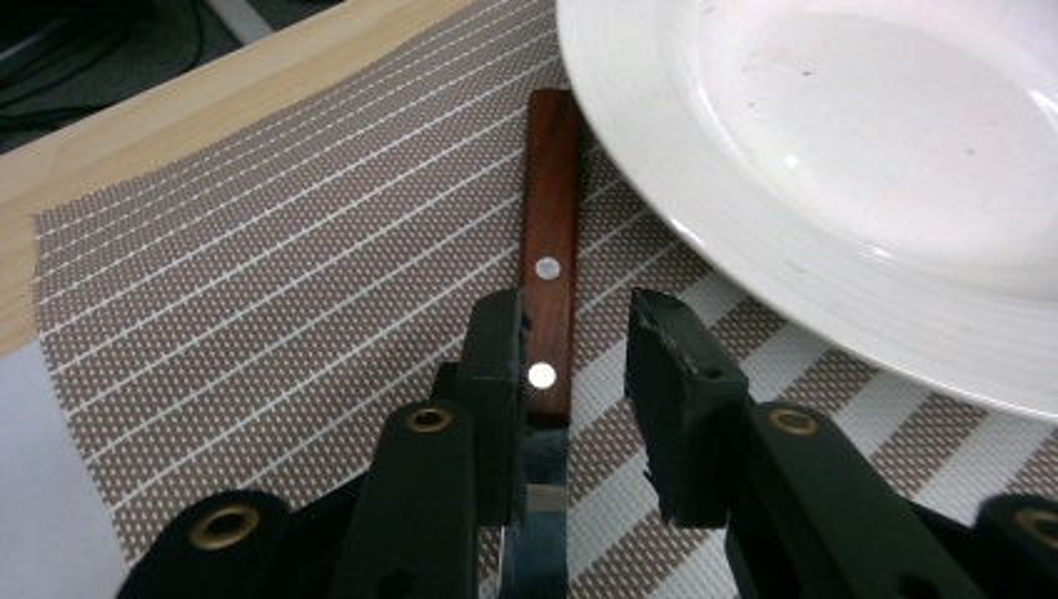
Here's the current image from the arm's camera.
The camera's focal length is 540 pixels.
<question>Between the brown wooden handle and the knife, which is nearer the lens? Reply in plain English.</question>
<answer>The nearer to the camera, of the knife and the brown wooden handle, is the knife.</answer>
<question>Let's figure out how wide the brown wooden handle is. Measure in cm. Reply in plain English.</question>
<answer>A grasp on the brown wooden handle requires a jaw opening of about 1.1 cm.</answer>
